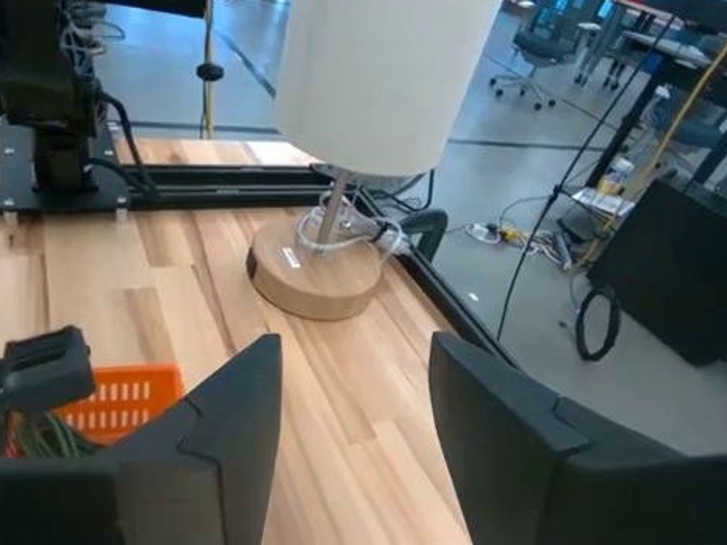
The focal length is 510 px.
Would shifting the gripper slightly rightward, as seen by the camera, bring it nearer to the white lamp shade?
yes
From the viewpoint of someone looking out from the camera, is the orange basket at (x=139, y=389) on their left or right?
left
